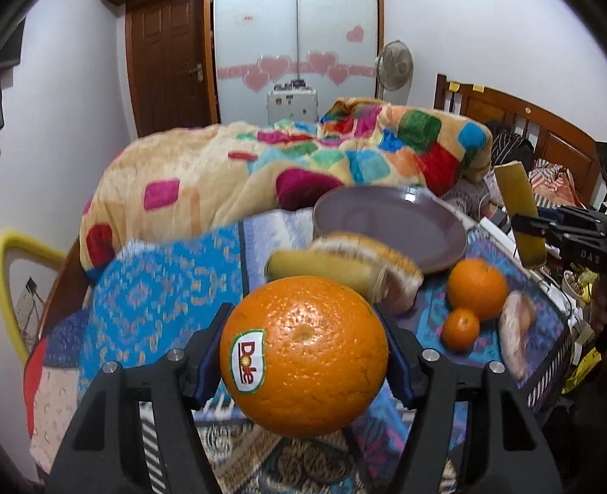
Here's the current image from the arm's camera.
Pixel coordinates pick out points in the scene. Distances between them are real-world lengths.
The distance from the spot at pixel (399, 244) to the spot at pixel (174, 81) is 265.2 cm.
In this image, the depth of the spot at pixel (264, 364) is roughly 6.4 cm.
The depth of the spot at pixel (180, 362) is 6.5 cm.
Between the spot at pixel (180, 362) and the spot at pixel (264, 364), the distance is 2.9 cm.
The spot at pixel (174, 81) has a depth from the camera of 176.7 cm.
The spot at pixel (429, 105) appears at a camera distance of 142.4 cm.
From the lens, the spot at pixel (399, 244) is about 26.4 cm away.
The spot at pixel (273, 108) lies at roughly 150.6 cm from the camera.
